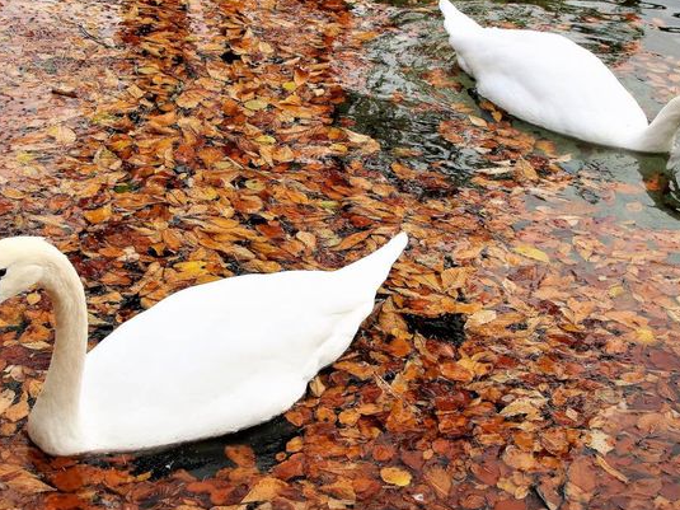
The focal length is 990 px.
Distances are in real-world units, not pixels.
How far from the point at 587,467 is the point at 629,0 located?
7.07 metres

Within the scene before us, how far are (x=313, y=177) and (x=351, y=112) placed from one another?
3.76 feet

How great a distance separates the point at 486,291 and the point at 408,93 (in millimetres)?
2828

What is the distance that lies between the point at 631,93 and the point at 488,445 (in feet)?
16.0

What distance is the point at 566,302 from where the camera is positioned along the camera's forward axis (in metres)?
5.96

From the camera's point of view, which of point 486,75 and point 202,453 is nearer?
point 202,453

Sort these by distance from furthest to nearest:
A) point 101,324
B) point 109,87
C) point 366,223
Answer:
1. point 109,87
2. point 366,223
3. point 101,324

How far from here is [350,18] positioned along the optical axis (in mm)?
9634

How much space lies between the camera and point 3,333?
5.13 metres

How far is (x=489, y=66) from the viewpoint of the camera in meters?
8.30

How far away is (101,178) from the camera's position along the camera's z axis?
6661mm

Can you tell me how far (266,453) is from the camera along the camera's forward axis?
4559 millimetres

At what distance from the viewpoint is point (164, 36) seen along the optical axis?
877 cm

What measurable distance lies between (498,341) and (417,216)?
1.43m

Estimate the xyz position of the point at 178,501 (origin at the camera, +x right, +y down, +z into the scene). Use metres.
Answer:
(-0.69, 1.05, 4.23)

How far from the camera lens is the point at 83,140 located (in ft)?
23.2

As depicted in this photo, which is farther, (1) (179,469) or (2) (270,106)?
(2) (270,106)

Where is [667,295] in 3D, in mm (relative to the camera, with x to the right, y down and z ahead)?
(2037, 253, 6128)

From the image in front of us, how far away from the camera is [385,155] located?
737 cm

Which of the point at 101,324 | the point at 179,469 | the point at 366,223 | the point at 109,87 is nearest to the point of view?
the point at 179,469

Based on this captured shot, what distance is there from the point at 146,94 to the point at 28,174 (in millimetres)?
1494

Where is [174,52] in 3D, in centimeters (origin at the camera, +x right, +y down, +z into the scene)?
(-141, -173, 850)

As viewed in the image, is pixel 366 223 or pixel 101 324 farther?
pixel 366 223
